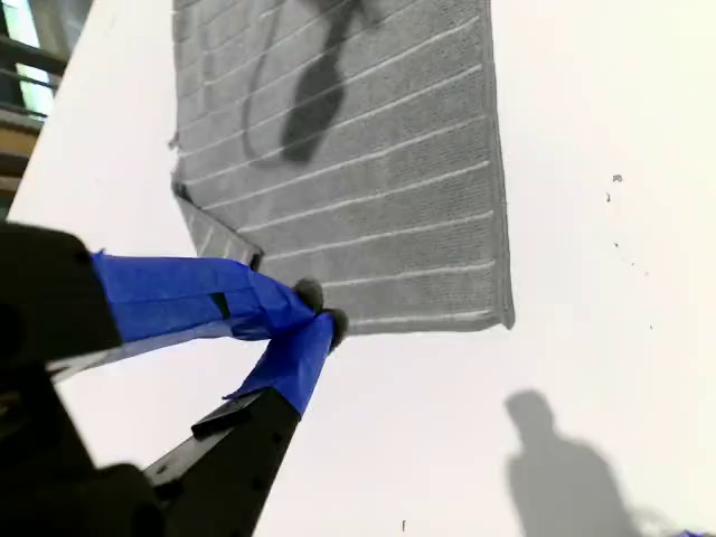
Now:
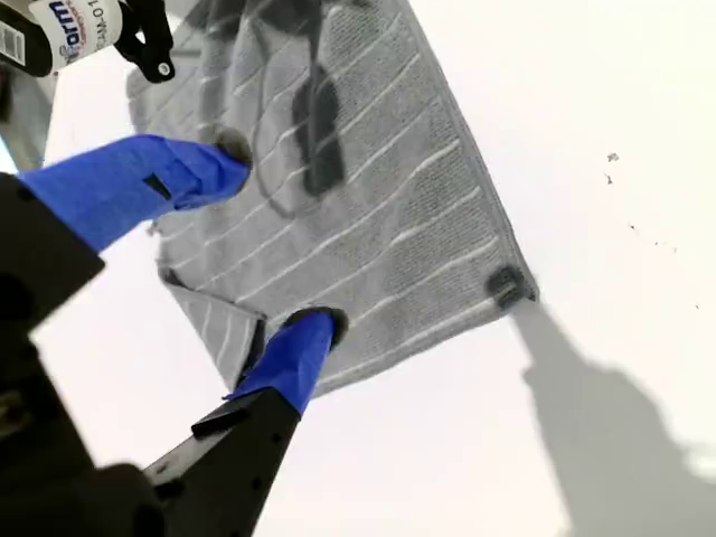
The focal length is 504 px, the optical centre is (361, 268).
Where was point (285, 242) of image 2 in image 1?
[302, 189]
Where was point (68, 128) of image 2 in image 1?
[109, 19]
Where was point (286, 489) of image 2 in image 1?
hidden
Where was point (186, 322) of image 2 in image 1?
[187, 239]
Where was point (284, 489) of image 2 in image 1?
hidden
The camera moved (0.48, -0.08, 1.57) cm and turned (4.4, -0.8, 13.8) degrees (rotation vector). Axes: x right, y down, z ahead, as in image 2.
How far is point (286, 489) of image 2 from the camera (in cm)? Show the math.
Match in image 1: hidden, so can't triangulate
Depth ≈ 34.0 cm
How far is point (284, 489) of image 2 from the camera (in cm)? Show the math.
Match in image 1: hidden, so can't triangulate
Depth ≈ 34.2 cm
